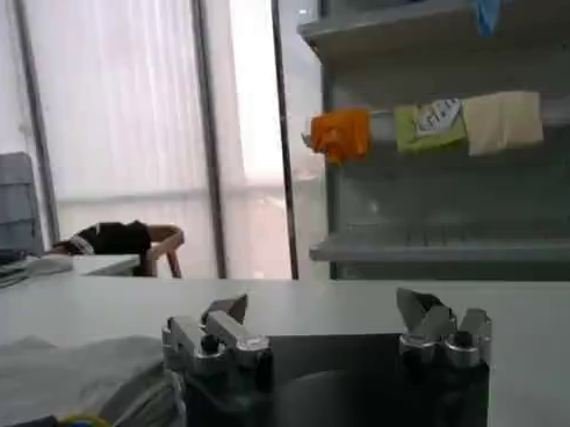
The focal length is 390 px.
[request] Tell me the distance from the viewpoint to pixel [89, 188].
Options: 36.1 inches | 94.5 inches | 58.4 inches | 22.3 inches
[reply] 94.5 inches
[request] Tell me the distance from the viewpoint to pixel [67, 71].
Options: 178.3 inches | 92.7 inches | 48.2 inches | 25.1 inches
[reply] 92.7 inches
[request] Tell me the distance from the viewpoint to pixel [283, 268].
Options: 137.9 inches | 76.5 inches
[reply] 76.5 inches
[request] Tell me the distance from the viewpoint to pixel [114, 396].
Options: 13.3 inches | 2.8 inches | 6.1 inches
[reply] 13.3 inches
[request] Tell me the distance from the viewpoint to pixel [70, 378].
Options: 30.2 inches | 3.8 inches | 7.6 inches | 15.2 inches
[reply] 15.2 inches
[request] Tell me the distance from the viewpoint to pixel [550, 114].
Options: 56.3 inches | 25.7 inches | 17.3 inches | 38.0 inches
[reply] 38.0 inches
